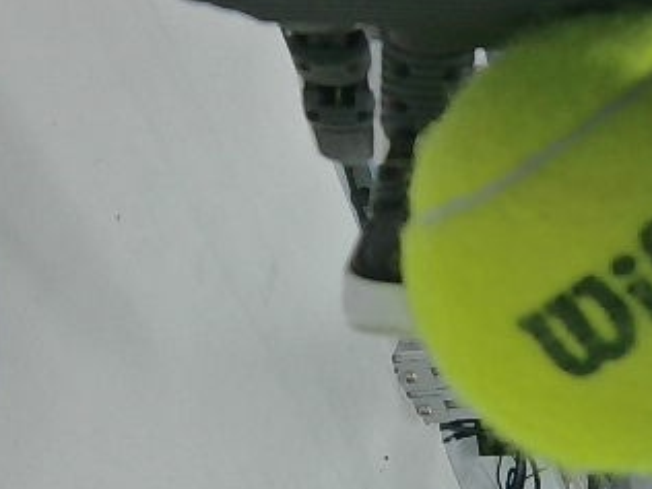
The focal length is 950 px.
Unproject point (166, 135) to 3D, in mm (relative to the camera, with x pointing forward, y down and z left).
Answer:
(445, -49, 71)

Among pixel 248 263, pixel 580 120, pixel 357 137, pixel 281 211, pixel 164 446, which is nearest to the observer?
pixel 580 120

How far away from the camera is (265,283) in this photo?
0.507 m

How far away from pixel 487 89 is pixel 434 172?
0.011 meters

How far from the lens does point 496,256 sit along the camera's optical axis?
10.4 centimetres

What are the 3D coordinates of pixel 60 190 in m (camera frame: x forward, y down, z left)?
(0.379, -0.020, 0.100)

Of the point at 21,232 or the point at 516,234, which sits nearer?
the point at 516,234

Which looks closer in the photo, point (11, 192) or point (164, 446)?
point (11, 192)

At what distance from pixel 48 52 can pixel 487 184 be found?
1.023 feet

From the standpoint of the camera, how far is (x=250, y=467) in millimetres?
471

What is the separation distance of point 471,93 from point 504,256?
1.9 centimetres

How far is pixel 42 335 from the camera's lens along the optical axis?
36.0 centimetres

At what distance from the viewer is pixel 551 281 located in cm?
10.0

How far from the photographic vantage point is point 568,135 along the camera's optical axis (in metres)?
0.099

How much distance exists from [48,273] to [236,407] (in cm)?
13.3

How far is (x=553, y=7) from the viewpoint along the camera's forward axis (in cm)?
9.5

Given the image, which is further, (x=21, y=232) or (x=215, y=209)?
(x=215, y=209)

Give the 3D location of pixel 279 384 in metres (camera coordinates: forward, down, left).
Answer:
(0.506, 0.074, 0.024)

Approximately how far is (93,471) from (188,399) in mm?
68

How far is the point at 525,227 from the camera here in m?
0.102

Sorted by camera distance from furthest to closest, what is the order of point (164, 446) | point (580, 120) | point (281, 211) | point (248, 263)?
point (281, 211), point (248, 263), point (164, 446), point (580, 120)

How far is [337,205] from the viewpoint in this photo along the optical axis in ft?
1.959

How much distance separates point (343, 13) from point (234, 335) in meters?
0.387
